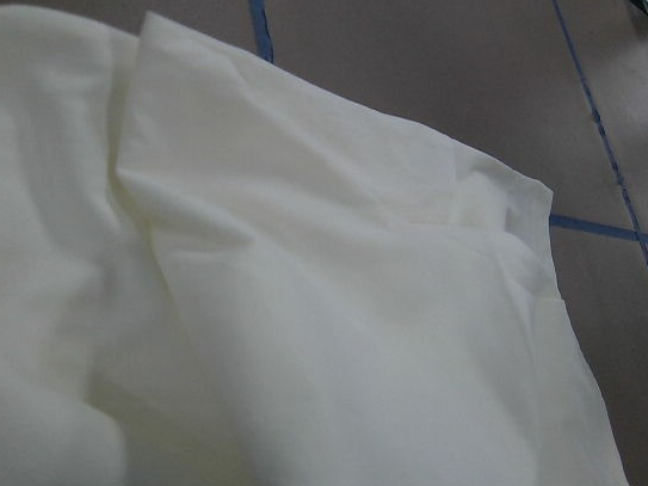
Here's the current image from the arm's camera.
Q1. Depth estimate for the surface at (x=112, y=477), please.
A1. About 16.1 centimeters

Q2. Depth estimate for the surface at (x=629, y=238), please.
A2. About 48.9 centimeters

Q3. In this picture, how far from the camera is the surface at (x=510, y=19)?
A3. About 50.4 centimeters

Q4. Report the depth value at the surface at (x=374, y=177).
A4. About 27.8 centimeters

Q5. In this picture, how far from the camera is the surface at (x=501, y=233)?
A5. About 30.8 centimeters

